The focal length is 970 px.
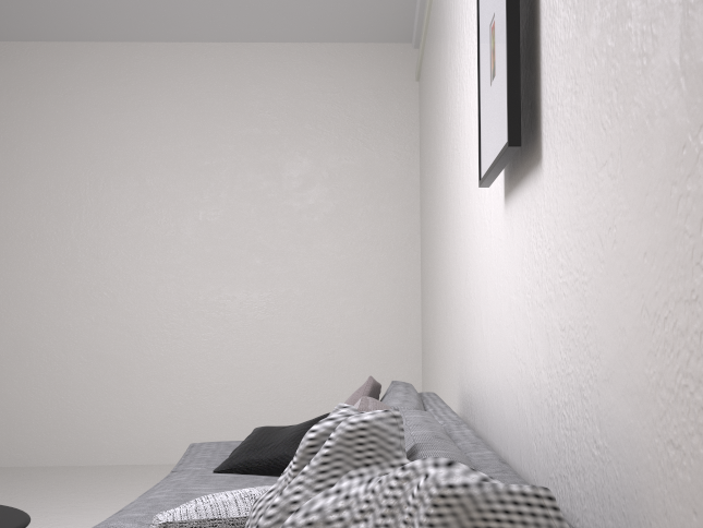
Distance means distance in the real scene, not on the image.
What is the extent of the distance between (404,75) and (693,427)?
22.0 ft

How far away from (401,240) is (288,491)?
20.0ft

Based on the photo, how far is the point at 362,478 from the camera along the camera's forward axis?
54.5 inches

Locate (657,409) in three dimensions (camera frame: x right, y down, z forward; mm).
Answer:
(381, 181, 1171)

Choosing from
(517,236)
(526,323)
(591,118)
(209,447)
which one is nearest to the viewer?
(591,118)

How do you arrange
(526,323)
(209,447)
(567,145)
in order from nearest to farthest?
(567,145)
(526,323)
(209,447)

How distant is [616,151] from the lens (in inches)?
54.6

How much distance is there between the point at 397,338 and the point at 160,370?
181 cm

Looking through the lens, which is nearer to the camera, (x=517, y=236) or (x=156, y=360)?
(x=517, y=236)

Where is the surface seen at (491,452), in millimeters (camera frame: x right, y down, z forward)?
(290, 391, 1976)

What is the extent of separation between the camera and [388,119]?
24.7ft

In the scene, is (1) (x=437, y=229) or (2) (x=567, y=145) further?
(1) (x=437, y=229)

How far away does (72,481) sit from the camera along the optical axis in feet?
21.6

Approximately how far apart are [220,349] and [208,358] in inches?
4.4

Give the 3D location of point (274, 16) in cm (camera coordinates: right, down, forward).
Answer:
(-54, -174, 699)

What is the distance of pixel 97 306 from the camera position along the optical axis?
24.5 feet

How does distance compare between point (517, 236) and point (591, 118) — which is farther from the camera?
point (517, 236)

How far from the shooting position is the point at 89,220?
753 centimetres

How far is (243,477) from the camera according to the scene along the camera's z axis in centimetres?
338

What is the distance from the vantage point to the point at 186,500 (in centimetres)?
297

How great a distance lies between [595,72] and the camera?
1522 millimetres

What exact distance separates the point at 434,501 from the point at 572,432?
1.92 feet

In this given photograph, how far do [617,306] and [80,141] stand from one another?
673cm
